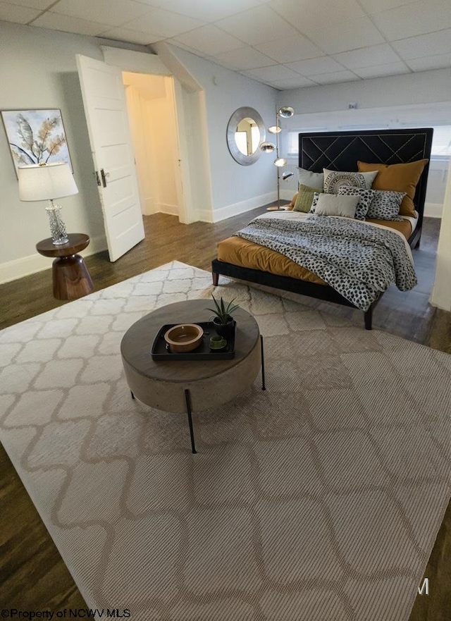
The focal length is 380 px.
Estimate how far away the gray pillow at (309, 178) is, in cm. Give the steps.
Opposite edges: (297, 176), (323, 182)
True span ≈ 31.2 cm
Apparent span = sqrt((323 - 297)^2 + (182 - 176)^2) = 27 px
Depth = focal length * true span / apparent span = 380 * 31.2 / 27 = 439.1 cm
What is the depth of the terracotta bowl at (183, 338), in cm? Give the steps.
Opposite edges: (164, 336), (203, 336)
True span ≈ 20.5 cm
Apparent span = 203 - 164 = 39 px
Depth = focal length * true span / apparent span = 380 * 20.5 / 39 = 199.7 cm
